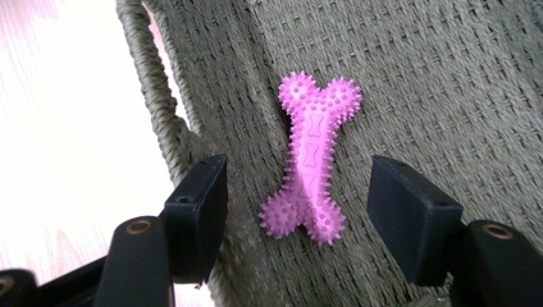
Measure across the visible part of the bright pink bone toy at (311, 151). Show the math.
Real size ≈ 9.4 cm
Edge pixels: (301, 224), (320, 87)
Size in pixels = √((320 - 301)² + (224 - 87)²) = 138 px
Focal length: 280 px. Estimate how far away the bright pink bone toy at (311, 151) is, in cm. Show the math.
Depth = focal length · real size / size in pixels = 280 · 9.4 / 138 = 19.1 cm
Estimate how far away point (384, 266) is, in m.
0.200
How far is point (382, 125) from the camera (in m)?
0.211
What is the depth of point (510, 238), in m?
0.062
